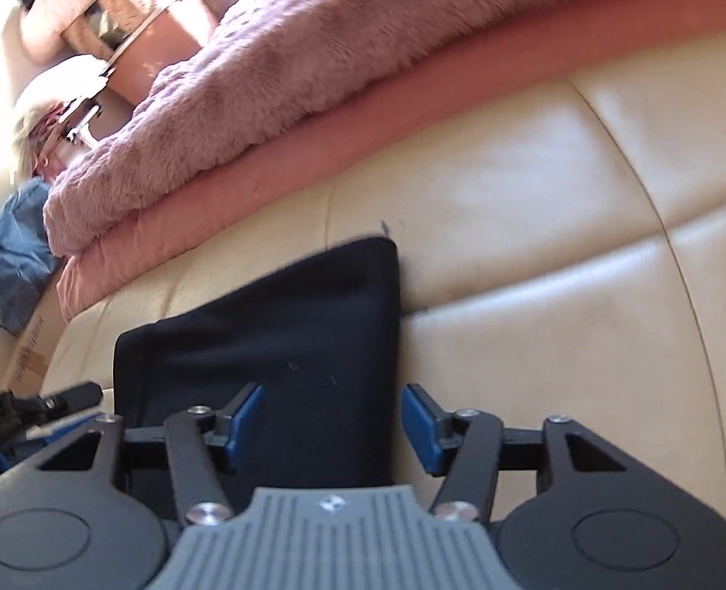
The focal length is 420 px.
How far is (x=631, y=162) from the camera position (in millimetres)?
184

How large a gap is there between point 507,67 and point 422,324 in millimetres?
209

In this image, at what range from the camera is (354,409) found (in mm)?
175

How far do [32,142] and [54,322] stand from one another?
0.667 metres

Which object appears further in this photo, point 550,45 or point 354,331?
point 550,45

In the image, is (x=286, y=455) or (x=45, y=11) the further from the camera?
(x=45, y=11)

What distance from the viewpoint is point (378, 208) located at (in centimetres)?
28.2

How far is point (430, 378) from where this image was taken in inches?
7.42

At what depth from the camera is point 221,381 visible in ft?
0.729

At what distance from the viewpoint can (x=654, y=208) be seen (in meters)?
0.163

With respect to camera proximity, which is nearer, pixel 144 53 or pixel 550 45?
pixel 550 45

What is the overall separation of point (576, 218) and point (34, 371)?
1.349 metres

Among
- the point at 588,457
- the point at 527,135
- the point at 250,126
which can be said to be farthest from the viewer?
the point at 250,126

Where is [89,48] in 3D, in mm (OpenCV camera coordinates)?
(-1162, -1072, 1293)

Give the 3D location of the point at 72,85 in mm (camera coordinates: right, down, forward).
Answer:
(-998, -732, 1063)

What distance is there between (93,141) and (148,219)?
1.234 m

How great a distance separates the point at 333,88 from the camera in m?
0.318

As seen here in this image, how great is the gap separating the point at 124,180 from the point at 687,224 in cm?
52.0

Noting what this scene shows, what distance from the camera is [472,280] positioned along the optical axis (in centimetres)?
20.6

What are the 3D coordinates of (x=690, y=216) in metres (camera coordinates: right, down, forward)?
(0.153, -0.036, 0.148)

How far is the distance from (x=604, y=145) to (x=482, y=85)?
0.378ft

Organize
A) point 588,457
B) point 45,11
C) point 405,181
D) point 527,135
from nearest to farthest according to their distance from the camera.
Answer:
point 588,457 < point 527,135 < point 405,181 < point 45,11

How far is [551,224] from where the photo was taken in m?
0.196
